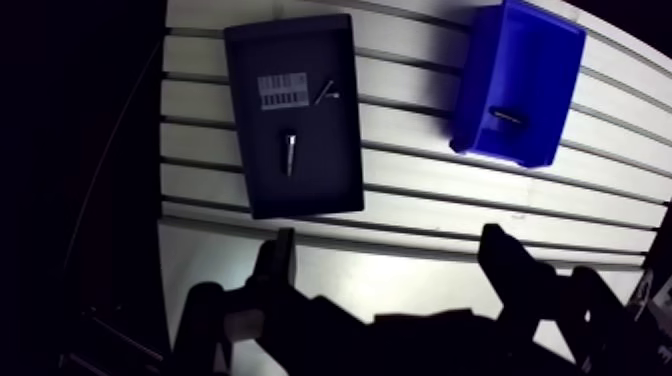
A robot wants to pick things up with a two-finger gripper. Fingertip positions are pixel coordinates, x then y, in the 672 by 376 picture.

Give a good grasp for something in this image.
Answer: [[263, 144], [315, 165]]

